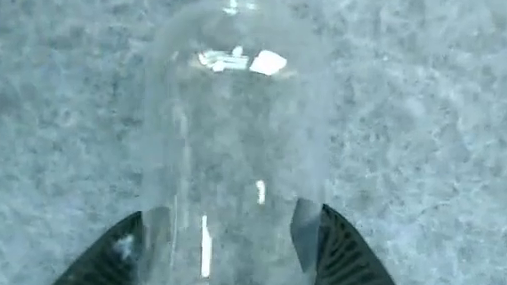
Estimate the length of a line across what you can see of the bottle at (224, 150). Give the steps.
Physical size ≈ 4.9 cm
Edges: (146, 149), (325, 153)
Apparent size = √((325 − 146)² + (153 − 149)²) = 179 px
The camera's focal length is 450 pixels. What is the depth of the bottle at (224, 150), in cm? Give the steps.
Distance = focal length × physical size ÷ apparent size = 450 × 4.9 ÷ 179 = 12.3 cm
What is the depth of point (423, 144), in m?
0.125
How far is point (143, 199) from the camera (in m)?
0.123
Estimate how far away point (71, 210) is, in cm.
12.4
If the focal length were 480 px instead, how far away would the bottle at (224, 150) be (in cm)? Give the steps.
Distance = focal length × physical size ÷ apparent size = 480 × 4.9 ÷ 179 = 13.1 cm
